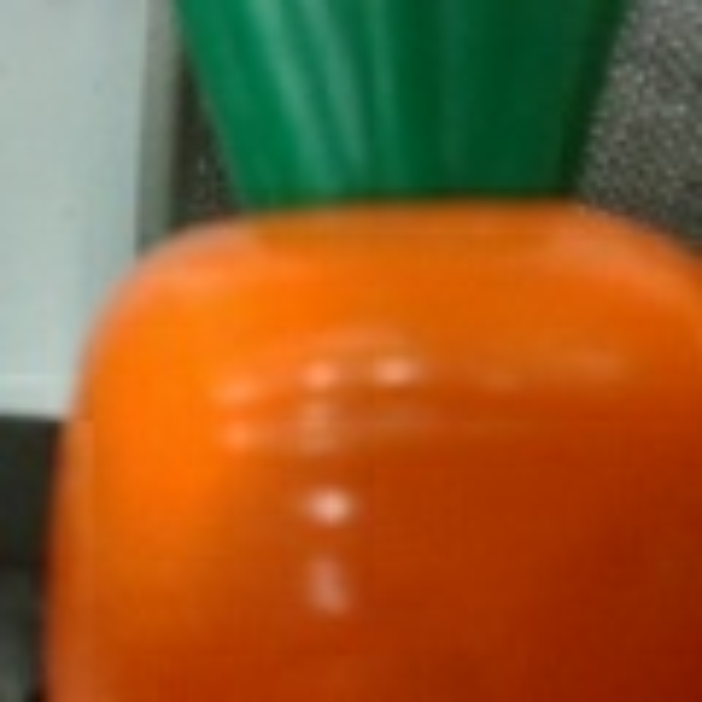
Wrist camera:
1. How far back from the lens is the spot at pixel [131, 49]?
23.1 centimetres
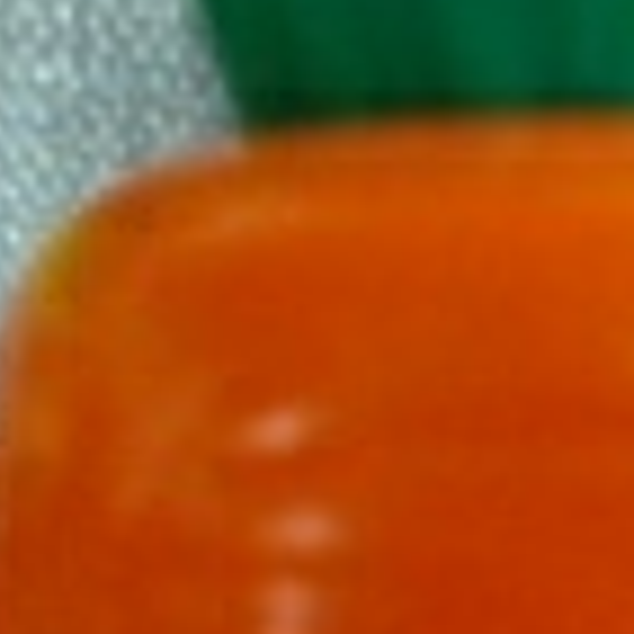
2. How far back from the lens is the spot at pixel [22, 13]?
12.1 centimetres
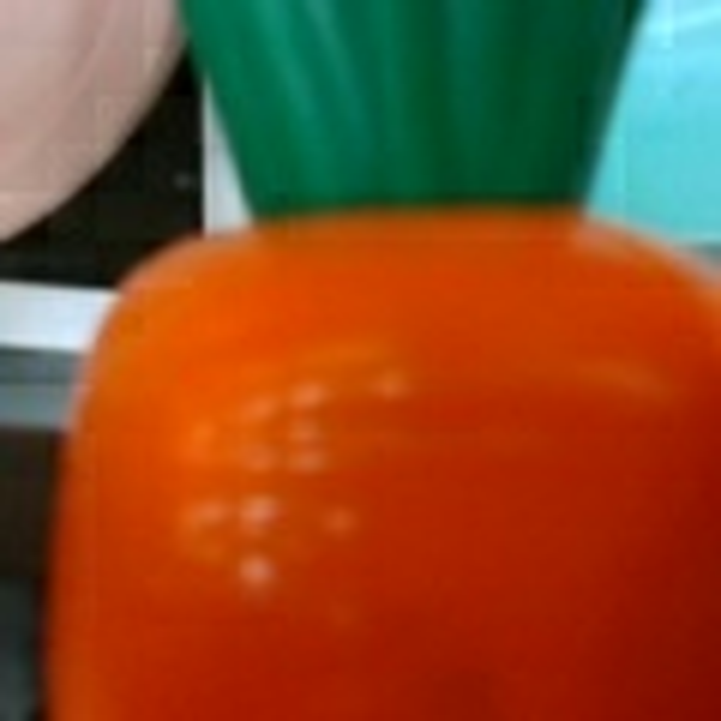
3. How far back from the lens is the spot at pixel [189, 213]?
17.6 centimetres
